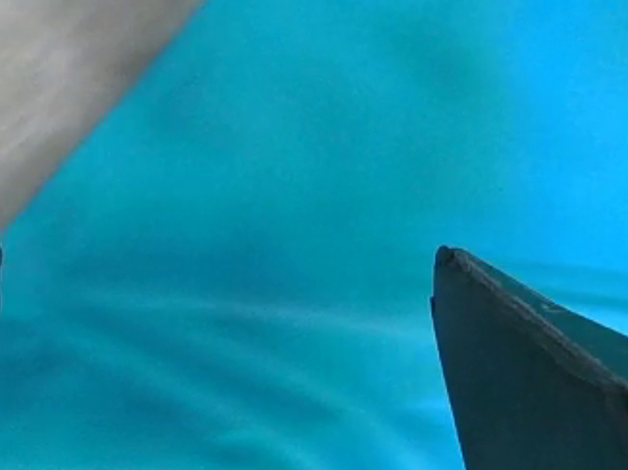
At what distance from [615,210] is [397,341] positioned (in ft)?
0.247

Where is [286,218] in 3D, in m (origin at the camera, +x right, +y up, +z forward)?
(-0.008, 0.005, 0.204)

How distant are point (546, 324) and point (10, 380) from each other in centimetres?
15.5

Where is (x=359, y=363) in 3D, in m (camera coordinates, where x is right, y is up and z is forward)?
(0.013, -0.038, 0.234)

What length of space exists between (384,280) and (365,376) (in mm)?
34

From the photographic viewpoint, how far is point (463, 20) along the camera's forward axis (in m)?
0.191

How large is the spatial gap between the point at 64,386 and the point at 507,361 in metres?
0.141

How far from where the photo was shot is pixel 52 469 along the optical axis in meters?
0.223

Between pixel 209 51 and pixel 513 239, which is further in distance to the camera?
pixel 513 239

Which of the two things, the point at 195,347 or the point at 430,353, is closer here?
the point at 195,347

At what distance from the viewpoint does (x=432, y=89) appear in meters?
0.198

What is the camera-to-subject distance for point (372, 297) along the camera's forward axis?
224 millimetres

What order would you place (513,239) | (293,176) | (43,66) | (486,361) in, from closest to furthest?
1. (486,361)
2. (43,66)
3. (293,176)
4. (513,239)

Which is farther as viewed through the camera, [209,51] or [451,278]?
[209,51]

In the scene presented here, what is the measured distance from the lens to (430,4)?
187 mm

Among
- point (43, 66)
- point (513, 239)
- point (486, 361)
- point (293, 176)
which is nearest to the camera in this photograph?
point (486, 361)

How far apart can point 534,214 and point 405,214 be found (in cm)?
4.0

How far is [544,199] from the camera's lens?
0.732 ft

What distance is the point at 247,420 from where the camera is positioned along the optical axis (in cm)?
23.4

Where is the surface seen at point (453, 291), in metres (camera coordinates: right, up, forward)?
(0.025, -0.010, 0.140)

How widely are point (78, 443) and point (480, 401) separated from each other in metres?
0.140

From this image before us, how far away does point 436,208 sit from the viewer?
0.708ft

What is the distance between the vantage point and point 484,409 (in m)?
0.123
